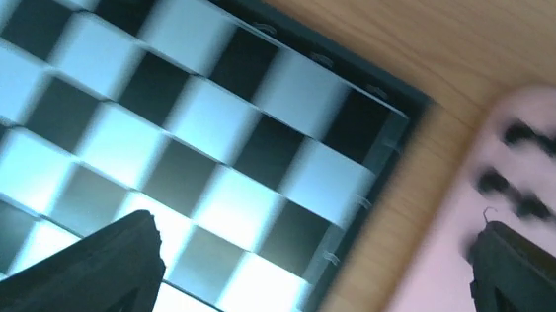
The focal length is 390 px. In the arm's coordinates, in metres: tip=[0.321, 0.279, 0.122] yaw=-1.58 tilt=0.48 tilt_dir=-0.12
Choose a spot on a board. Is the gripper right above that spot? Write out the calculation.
Board: at (161, 93)
Spot straight below the gripper: (310, 176)
Error right in the picture ≈ -0.072 m
Error up in the picture ≈ 0.040 m
Picture right, in the arm's axes = (cos(yaw), sin(yaw)) = (cos(-1.58), sin(-1.58)) = (-0.009, -1.000)
Picture up, in the arm's axes = (-sin(yaw), cos(yaw)) = (1.000, -0.009)
Move = error right * picture right + error up * picture up = -0.072 * (-0.009, -1.000) + 0.040 * (1.000, -0.009) = (0.041, 0.072) m
Target = tip + move = (0.321, 0.279) + (0.041, 0.072) = (0.362, 0.351) m
Length of the move = sqrt(0.041^2 + 0.072^2) = 0.083 m
Lined up (within 0.02 m)? 0.083 >= 0.02, so no
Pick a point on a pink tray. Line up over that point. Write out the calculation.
Pink tray: at (431, 305)
Spot straight below the gripper: (310, 176)
Error right in the picture ≈ 0.065 m
Error up in the picture ≈ -0.072 m
Picture right, in the arm's axes = (cos(yaw), sin(yaw)) = (cos(-1.58), sin(-1.58)) = (-0.009, -1.000)
Picture up, in the arm's axes = (-sin(yaw), cos(yaw)) = (1.000, -0.009)
Move = error right * picture right + error up * picture up = 0.065 * (-0.009, -1.000) + (-0.072) * (1.000, -0.009) = (-0.073, -0.064) m
Target = tip + move = (0.321, 0.279) + (-0.073, -0.064) = (0.248, 0.215) m
Length of the move = sqrt((-0.073)^2 + (-0.064)^2) = 0.097 m
Lined up before moving (within 0.02 m)? 0.097 >= 0.02, so no
